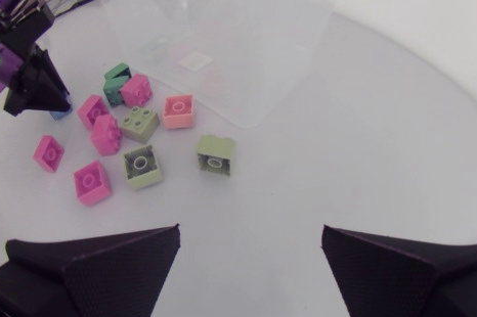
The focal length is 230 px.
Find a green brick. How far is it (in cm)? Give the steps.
Location: (216, 147)
Edge pixels: (196, 151), (232, 157)
Apparent span = sqrt((232 - 196)^2 + (157 - 151)^2) = 36 px
True span: about 3.1 cm
Distance from the camera = focal length * true span / apparent span = 230 * 3.1 / 36 = 19.8 cm
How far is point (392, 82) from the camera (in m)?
0.334
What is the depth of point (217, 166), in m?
0.207
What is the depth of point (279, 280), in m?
0.173
